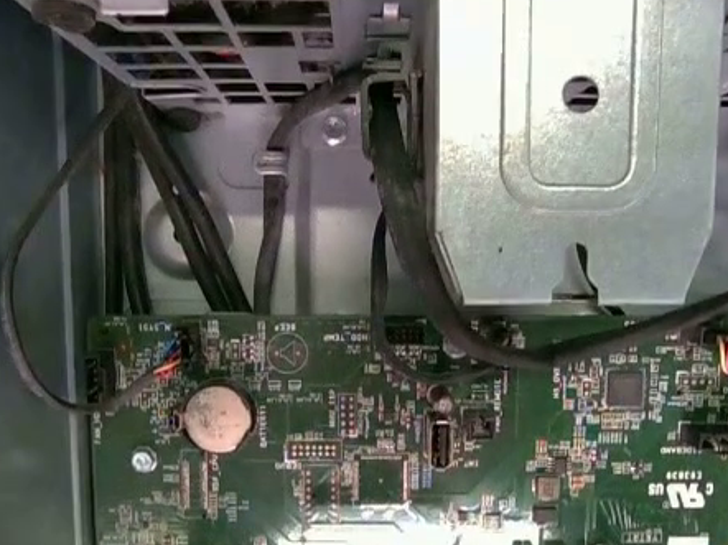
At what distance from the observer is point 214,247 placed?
0.202 meters

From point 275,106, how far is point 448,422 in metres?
0.106

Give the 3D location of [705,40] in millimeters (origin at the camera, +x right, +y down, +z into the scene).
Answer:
(57, -39, 113)

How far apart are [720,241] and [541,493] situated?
0.098 metres

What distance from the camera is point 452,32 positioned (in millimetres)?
113

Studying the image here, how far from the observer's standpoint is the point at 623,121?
0.113m

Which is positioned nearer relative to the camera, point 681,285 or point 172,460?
point 681,285

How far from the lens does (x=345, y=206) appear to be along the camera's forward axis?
0.208 m

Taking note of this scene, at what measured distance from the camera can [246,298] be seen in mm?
207

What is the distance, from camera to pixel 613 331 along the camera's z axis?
188 millimetres

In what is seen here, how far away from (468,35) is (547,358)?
0.096 metres

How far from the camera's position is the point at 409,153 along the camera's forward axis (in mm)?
133

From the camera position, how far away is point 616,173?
4.43 inches

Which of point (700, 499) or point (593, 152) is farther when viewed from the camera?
point (700, 499)

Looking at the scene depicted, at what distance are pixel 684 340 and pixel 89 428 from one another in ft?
0.599

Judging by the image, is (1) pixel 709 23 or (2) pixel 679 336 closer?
(1) pixel 709 23

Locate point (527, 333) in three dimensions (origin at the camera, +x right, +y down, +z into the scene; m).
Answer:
(0.049, 0.018, 0.195)

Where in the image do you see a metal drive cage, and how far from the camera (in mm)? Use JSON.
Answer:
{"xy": [575, 106], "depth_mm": 113}
